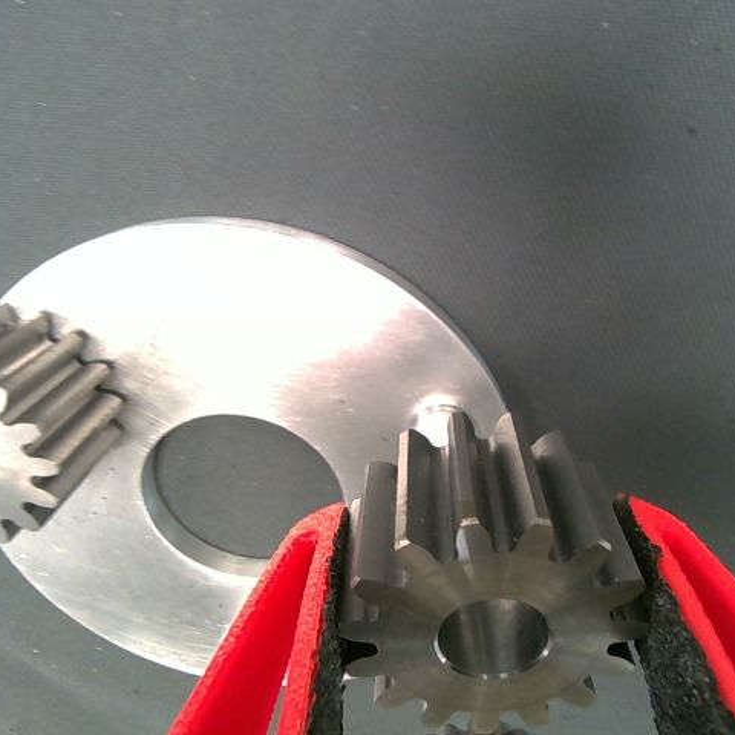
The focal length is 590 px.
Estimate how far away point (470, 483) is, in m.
0.078
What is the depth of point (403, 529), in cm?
7.3
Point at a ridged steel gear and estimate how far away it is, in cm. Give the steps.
Pixel: (25, 412)
Edge pixels: (29, 320), (29, 529)
Apparent span = 529 - 320 = 209 px
Actual span ≈ 4.1 cm
Depth = focal length · actual span / apparent span = 590 · 4.1 / 209 = 11.6 cm
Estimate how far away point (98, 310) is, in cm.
12.1
